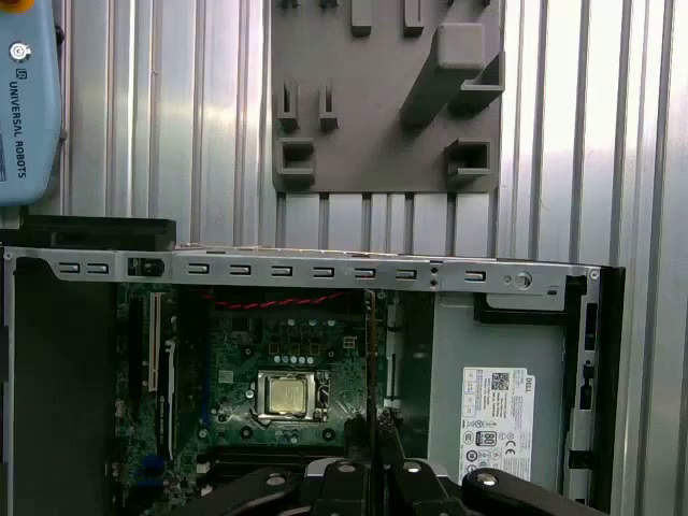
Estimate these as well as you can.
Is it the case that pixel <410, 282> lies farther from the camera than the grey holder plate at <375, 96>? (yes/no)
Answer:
No.
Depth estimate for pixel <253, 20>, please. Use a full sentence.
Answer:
The distance between the lens and pixel <253, 20> is 15.1in.
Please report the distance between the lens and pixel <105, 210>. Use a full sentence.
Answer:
The image puts pixel <105, 210> at a depth of 15.2in.
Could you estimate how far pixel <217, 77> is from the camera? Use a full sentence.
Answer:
Pixel <217, 77> sits 15.1in from the camera.
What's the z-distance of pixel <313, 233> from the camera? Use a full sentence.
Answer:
The distance from the camera to pixel <313, 233> is 15.4in.
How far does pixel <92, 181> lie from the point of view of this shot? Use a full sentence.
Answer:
Seen from the camera, pixel <92, 181> lies at a depth of 15.1in.
